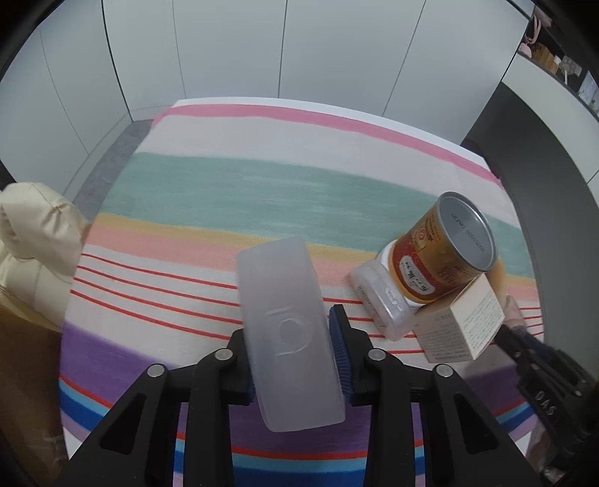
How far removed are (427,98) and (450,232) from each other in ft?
3.267

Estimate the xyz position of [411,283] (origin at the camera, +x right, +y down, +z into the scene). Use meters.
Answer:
(0.076, 0.020, 0.139)

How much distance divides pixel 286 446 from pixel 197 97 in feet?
4.075

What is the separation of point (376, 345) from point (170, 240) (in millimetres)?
179

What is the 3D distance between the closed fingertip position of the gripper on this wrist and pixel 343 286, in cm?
5.2

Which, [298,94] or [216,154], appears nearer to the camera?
[216,154]

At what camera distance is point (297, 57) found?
66.0cm

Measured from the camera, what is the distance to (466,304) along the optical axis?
0.379 ft

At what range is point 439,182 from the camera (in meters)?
0.238

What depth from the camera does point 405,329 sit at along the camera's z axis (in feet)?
0.459

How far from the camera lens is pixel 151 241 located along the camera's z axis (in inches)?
6.48

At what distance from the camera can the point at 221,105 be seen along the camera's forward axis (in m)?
0.256

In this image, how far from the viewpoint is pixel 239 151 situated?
217 millimetres

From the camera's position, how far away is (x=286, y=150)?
8.83 inches

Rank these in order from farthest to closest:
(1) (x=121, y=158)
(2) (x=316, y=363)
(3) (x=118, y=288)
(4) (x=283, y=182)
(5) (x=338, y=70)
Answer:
(1) (x=121, y=158) > (5) (x=338, y=70) > (4) (x=283, y=182) > (3) (x=118, y=288) > (2) (x=316, y=363)

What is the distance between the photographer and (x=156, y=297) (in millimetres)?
148

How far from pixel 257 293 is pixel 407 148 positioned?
0.928 feet

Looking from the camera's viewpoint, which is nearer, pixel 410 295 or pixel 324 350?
pixel 324 350

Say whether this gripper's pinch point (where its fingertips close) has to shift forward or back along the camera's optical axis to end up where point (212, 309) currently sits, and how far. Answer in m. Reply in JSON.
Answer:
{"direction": "forward", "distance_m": 0.020}

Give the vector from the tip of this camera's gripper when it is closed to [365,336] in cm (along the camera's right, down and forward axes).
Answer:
(2.9, 0.1, -3.9)

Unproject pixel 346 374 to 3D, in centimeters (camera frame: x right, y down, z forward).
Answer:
(1.7, 4.3, 7.3)

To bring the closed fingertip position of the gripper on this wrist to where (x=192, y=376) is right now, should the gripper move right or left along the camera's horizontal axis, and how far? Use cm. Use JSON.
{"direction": "left", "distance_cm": 3.8}

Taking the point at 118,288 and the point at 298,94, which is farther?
the point at 298,94

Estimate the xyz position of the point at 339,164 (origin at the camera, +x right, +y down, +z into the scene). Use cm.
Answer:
(4.3, -9.3, 22.4)

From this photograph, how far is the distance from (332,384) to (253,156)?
0.697 feet

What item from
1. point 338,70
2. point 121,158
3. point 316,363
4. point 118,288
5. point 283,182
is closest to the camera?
point 316,363

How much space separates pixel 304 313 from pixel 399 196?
7.44 inches
